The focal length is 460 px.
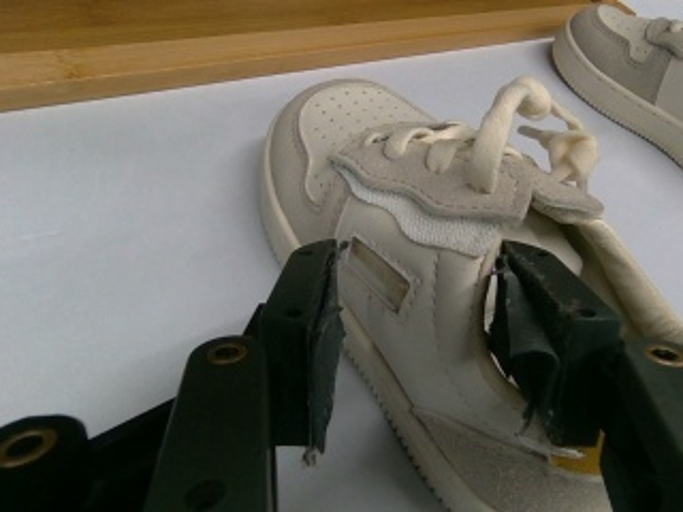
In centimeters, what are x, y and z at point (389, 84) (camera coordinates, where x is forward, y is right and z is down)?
(23.8, 2.5, -8.9)

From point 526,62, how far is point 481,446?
263 mm

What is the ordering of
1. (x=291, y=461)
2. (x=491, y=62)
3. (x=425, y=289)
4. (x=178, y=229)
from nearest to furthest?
(x=425, y=289)
(x=291, y=461)
(x=178, y=229)
(x=491, y=62)

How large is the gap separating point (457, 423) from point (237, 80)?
180 mm

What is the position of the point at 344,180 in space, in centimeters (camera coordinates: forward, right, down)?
(12.0, 0.1, -2.0)

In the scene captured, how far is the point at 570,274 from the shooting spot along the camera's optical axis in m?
0.09

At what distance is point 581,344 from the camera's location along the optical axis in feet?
0.23

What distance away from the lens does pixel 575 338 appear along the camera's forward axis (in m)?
0.07

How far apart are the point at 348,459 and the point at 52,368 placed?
0.08 m

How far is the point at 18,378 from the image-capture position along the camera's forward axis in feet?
0.42

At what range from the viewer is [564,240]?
0.12 m

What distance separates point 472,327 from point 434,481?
4.1 cm

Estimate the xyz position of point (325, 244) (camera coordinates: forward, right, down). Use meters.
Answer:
(0.101, -0.003, -0.003)

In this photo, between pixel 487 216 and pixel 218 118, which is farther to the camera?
pixel 218 118

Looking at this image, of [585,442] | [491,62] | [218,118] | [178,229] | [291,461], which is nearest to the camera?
[585,442]

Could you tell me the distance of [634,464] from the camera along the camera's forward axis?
0.06 meters

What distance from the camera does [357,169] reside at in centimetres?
11.4

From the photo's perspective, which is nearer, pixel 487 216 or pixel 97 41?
pixel 487 216

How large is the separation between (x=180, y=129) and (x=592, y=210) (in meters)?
0.15

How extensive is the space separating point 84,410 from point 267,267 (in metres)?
0.07

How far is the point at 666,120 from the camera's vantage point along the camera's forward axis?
0.24 metres

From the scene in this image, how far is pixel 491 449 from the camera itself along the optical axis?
0.09 m

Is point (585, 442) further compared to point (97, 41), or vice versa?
point (97, 41)
